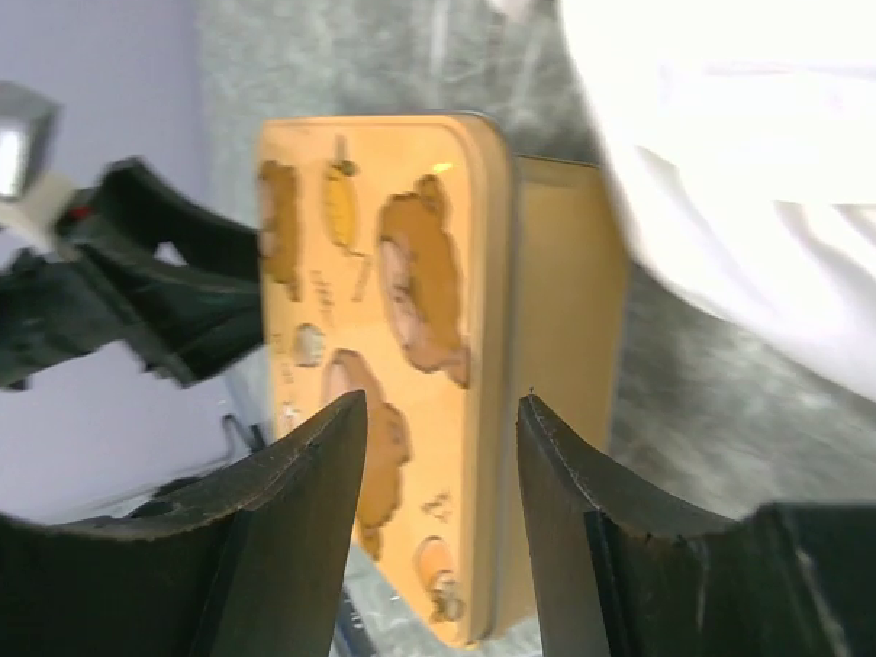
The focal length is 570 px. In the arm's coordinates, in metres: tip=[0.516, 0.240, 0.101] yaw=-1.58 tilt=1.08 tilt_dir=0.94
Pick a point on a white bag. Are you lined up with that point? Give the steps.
White bag: pixel (753, 112)
Spot straight below the gripper: (507, 386)
Gap right in the picture ≈ 0.047 m
Gap up in the picture ≈ 0.071 m
Picture right, in the arm's axes = (cos(yaw), sin(yaw)) = (cos(-1.58), sin(-1.58)) = (-0.009, -1.000)
Picture up, in the arm's axes = (-sin(yaw), cos(yaw)) = (1.000, -0.009)
Move = gap right · picture right + gap up · picture up = 0.047 · (-0.009, -1.000) + 0.071 · (1.000, -0.009) = (0.071, -0.048) m
New position = tip + move = (0.516, 0.240) + (0.071, -0.048) = (0.587, 0.192) m
Length of the move = √(0.071² + (-0.048)²) = 0.086 m
Lined up (within 0.02 m)? 0.086 ≥ 0.02, so no
